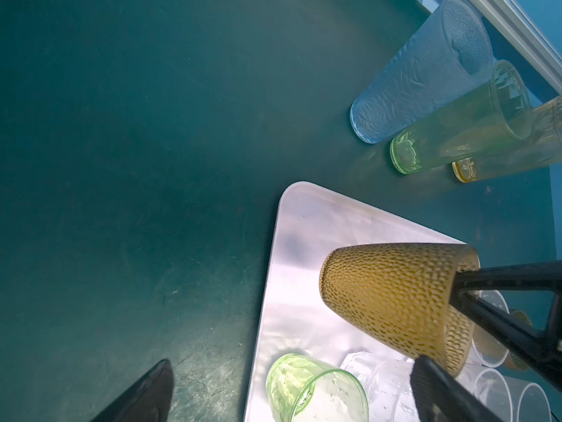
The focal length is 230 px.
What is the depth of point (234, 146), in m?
0.26
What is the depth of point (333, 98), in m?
0.33
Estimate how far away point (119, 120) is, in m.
0.21
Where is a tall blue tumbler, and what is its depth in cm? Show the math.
Location: (443, 63)
Endpoints: (397, 53), (450, 101)
Span in pixels = sqrt((450 - 397)**2 + (101 - 53)**2) = 72 px
Real span ~ 7.4 cm
Distance = focal length * real span / span in pixels = 230 * 7.4 / 72 = 23.6 cm
